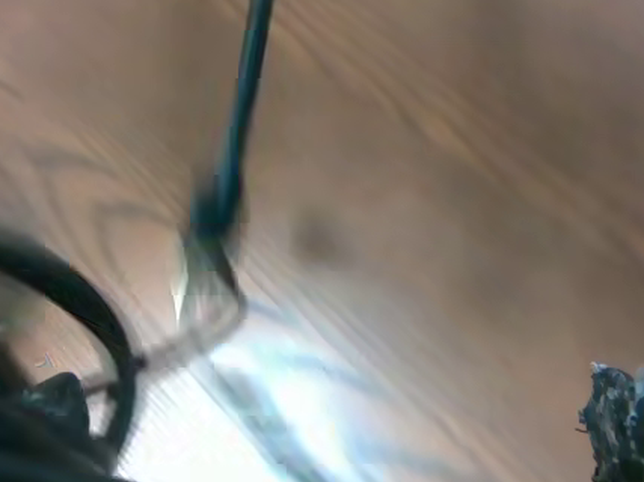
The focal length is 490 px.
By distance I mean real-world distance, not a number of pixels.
> Compute the norm of the vector from the spot at (x=136, y=50) to the spot at (x=554, y=333).
The distance from the spot at (x=136, y=50) to the spot at (x=554, y=333) is 0.446 m.
> Q: distance between the spot at (x=355, y=47) and the spot at (x=30, y=440)?
The vector from the spot at (x=355, y=47) to the spot at (x=30, y=440) has a length of 0.405 m.
> Answer this for the image: the spot at (x=30, y=440) closer to the camera than the spot at (x=136, y=50)? Reply YES or NO.
YES
> Judging from the image, how far is the spot at (x=184, y=419) from the spot at (x=445, y=238)?
Straight-line distance, the spot at (x=184, y=419) to the spot at (x=445, y=238): 0.251 m.
> In this picture, how far from the camera is the spot at (x=445, y=238)?
Relative to the camera, the spot at (x=445, y=238) sits at a depth of 0.369 m.
> What's the extra depth of the spot at (x=355, y=47) beyond the spot at (x=554, y=333)?
In this image, the spot at (x=355, y=47) is behind the spot at (x=554, y=333) by roughly 0.082 m.
> Range to the spot at (x=578, y=222)?
The depth of the spot at (x=578, y=222) is 0.348 m.
> Distance of the spot at (x=184, y=419) from camera < 0.7 m? Reply YES or NO.
YES
